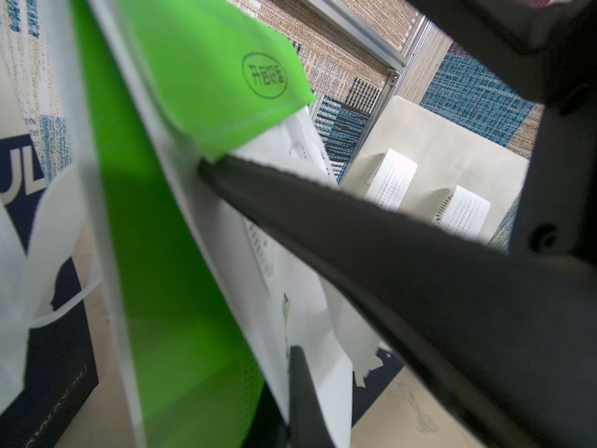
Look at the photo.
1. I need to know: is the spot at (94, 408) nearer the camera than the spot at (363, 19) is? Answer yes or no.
yes
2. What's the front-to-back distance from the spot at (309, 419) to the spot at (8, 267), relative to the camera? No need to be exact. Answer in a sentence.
The spot at (8, 267) sits 4 centimeters further back.
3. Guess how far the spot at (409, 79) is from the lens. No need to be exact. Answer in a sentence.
I'd estimate 66 centimeters.
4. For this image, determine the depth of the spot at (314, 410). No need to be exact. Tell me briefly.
Estimated at 7 centimeters.
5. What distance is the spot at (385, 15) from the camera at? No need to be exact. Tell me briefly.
Looks like 55 centimeters.
